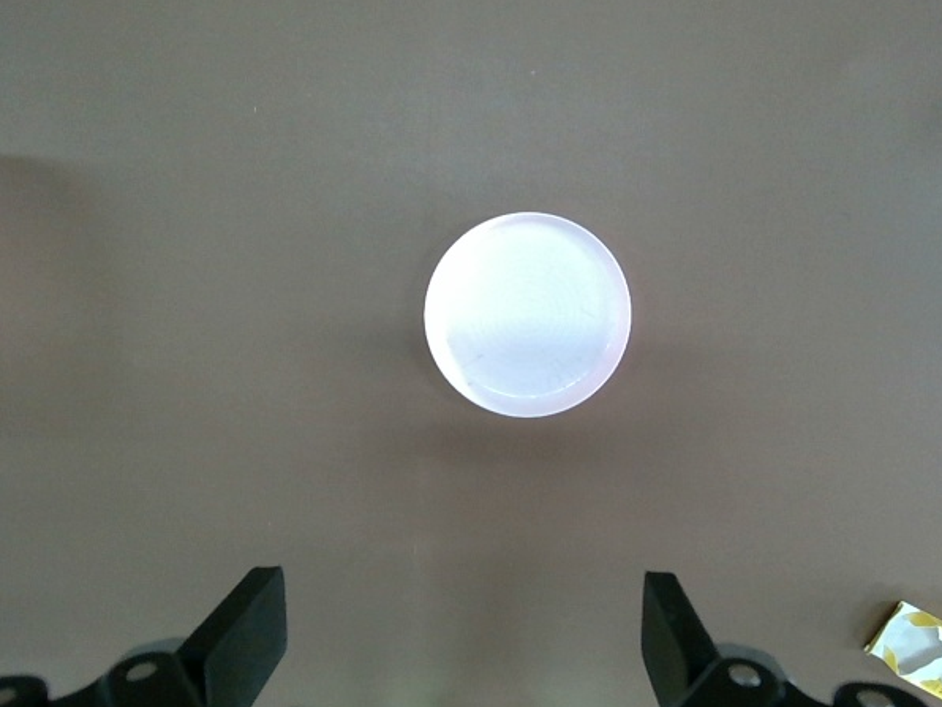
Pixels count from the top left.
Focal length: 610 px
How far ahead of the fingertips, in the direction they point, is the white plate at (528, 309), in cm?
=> 40.7 centimeters along the approach axis.
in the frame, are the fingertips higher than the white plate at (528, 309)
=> No.
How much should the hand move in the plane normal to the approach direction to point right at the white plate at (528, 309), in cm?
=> Shift 3.2 centimeters to the right and 6.3 centimeters up.
